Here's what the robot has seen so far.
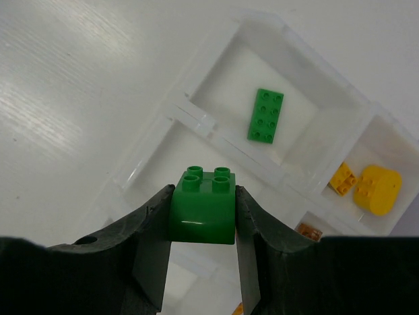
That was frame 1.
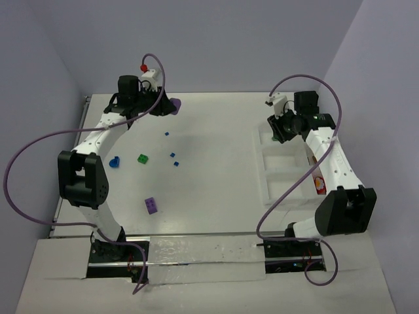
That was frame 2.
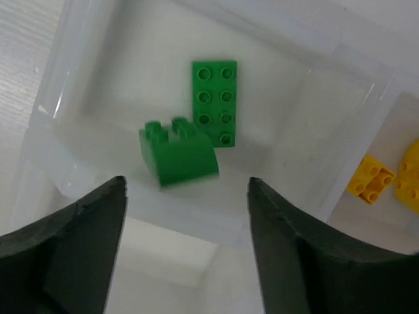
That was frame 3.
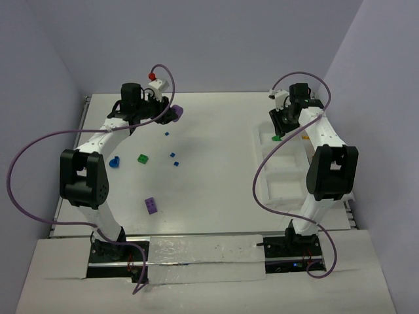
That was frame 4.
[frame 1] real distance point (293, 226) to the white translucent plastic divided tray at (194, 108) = 158 mm.
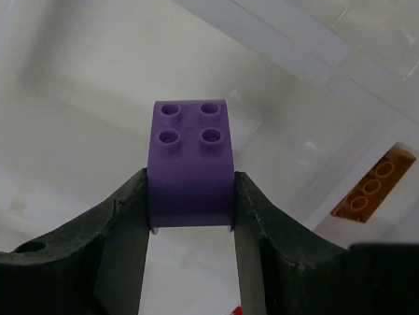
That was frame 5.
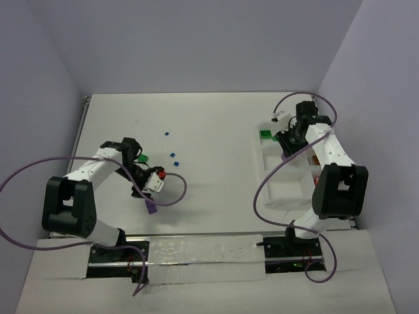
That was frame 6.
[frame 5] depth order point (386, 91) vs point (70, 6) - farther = Point (70, 6).
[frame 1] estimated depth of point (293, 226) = 276 mm.
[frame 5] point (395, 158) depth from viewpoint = 254 mm.
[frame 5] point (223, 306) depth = 216 mm.
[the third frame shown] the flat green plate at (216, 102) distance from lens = 242 mm.
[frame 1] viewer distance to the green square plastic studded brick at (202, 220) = 126 mm.
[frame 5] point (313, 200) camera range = 178 mm.
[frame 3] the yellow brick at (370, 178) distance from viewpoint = 265 mm.
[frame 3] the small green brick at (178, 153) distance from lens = 173 mm.
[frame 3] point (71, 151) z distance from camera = 185 mm.
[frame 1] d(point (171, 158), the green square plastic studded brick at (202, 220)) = 208 mm.
